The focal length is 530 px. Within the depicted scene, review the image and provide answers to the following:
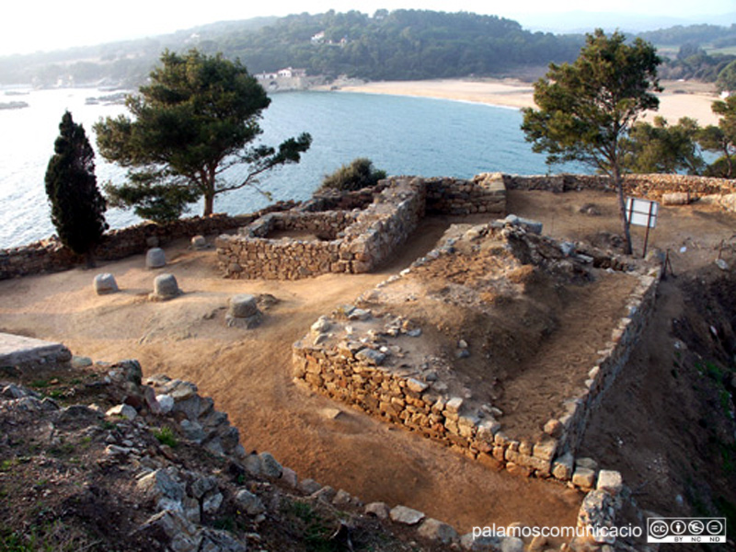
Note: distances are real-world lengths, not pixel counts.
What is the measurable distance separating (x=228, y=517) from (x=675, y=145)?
92.3 feet

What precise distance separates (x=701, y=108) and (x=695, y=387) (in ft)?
228

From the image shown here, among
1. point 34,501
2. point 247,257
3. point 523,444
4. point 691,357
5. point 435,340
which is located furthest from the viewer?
point 247,257

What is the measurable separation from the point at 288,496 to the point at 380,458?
2309mm

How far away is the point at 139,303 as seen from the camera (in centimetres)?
1366

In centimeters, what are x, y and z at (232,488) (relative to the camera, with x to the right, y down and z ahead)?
(-124, 194, 485)

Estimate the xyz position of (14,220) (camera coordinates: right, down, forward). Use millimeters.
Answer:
(-21098, -3320, 31625)

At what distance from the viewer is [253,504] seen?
4648 millimetres

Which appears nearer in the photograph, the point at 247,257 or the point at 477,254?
the point at 477,254

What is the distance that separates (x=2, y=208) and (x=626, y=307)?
3698cm

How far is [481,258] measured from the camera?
11.7 m

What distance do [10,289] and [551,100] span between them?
18.0 metres

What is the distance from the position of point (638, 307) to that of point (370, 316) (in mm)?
5547

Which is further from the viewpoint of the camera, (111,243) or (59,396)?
(111,243)

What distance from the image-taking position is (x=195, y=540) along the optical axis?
12.2 ft

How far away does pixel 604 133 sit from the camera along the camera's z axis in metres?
16.4

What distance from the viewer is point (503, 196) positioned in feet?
63.3

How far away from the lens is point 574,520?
626cm

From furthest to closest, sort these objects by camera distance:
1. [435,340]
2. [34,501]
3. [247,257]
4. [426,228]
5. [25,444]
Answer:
[426,228] → [247,257] → [435,340] → [25,444] → [34,501]

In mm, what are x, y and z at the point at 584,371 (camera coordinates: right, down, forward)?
(3444, 1514, 8430)

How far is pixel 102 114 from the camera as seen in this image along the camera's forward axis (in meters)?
66.5

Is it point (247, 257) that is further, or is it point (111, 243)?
point (111, 243)

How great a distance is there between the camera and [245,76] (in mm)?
21641
